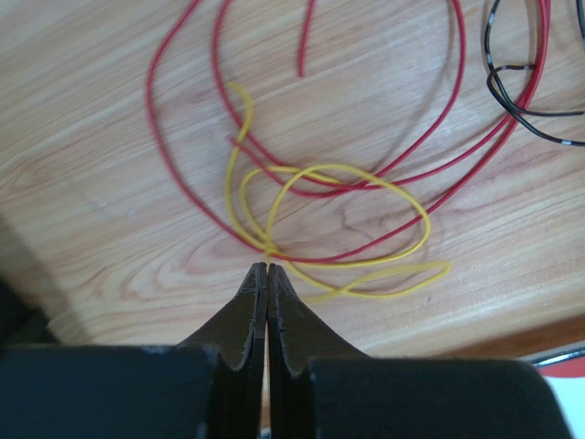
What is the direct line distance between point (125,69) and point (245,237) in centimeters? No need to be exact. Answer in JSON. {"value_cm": 8}
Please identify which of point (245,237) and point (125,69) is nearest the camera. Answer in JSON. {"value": "point (125,69)"}
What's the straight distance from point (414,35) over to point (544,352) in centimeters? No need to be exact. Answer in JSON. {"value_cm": 16}
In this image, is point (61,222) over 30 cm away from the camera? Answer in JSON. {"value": false}
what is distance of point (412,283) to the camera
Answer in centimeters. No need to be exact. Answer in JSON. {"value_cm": 19}
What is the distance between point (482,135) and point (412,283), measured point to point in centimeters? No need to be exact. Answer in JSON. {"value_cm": 7}
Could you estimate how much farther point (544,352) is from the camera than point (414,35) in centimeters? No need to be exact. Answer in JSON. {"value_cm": 6}
